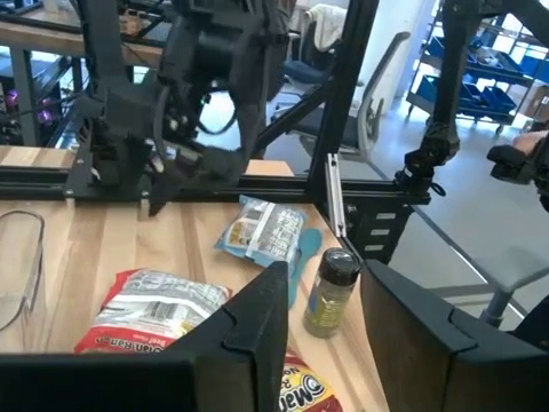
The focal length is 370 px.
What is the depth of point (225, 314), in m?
0.071
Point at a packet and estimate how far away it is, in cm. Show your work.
Position in the image: (260, 238)
Endpoints: (234, 221), (297, 244)
Size in the image = √((297 - 234)² + (244 - 221)²) = 67 px
Actual size ≈ 10.1 cm
Distance = focal length × actual size / size in the image = 370 × 10.1 / 67 = 55.8 cm
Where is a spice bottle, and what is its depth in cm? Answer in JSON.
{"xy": [337, 270], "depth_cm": 39.9}
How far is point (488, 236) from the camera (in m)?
2.499
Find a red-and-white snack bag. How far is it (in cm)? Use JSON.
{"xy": [158, 303], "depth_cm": 38.2}
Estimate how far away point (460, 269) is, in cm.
209.3
